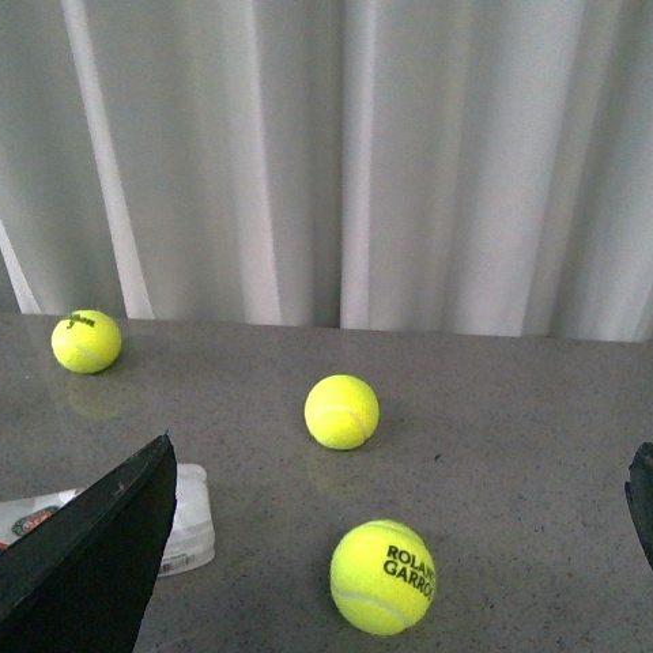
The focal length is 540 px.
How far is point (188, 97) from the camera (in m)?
0.586
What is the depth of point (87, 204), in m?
0.663
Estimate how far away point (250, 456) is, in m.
0.491
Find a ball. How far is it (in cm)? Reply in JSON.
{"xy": [382, 578], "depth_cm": 32.3}
